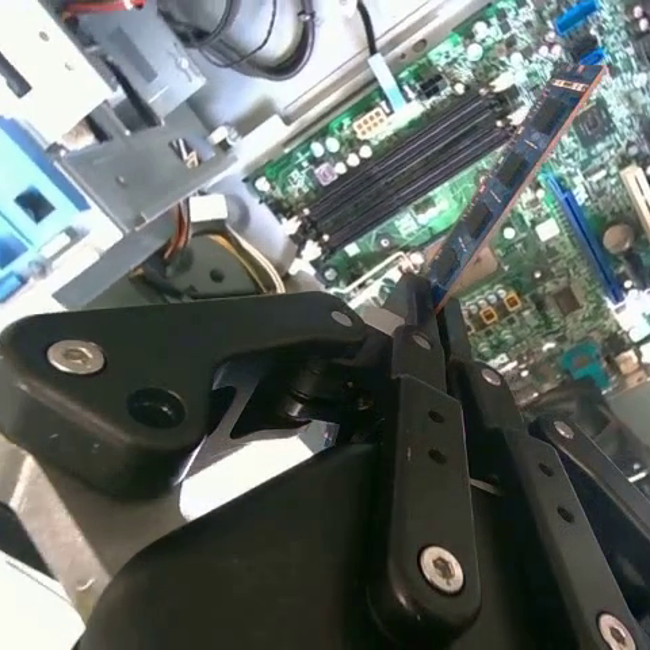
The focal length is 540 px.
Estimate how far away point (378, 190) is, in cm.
33.4
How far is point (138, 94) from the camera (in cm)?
27.4
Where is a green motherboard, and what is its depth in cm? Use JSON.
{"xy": [615, 247], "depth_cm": 35.2}
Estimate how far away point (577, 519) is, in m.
0.081
